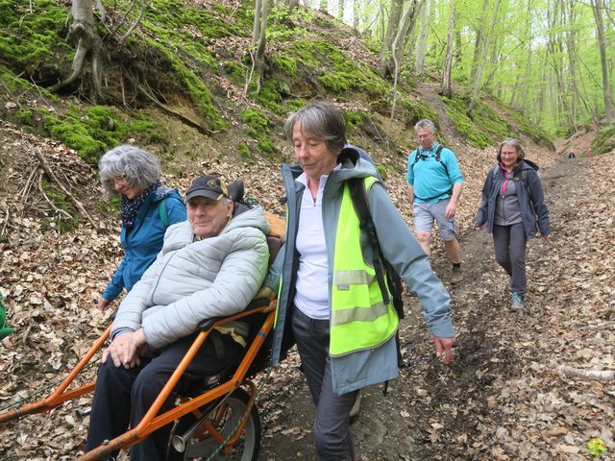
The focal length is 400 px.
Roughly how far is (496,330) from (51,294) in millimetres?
5465

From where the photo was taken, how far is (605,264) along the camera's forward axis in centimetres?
605

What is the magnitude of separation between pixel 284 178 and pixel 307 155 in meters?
0.37

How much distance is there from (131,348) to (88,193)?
4559 mm

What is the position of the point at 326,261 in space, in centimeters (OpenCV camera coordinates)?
(11, 19, 239)

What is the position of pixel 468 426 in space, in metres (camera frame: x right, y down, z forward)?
(1.44, 1.76, 3.57)

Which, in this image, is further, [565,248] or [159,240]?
[565,248]

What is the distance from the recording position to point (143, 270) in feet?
11.8

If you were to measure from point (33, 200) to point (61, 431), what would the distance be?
3420 millimetres

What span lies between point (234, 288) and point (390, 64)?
18.3 metres

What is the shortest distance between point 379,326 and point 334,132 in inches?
44.9

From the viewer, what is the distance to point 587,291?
5.48 m

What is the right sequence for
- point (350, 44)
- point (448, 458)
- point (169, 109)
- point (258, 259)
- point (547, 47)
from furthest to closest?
1. point (547, 47)
2. point (350, 44)
3. point (169, 109)
4. point (448, 458)
5. point (258, 259)

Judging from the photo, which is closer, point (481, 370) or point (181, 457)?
point (181, 457)

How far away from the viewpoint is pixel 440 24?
2527 cm

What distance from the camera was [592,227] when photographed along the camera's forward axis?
8.09 m

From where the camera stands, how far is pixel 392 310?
94.7 inches

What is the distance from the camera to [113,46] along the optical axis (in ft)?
26.7

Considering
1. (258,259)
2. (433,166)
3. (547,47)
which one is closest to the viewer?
(258,259)

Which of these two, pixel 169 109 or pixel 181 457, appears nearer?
pixel 181 457

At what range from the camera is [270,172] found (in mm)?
9281

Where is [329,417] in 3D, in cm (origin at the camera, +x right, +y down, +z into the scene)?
(12, 107, 229)

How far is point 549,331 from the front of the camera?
15.6 ft
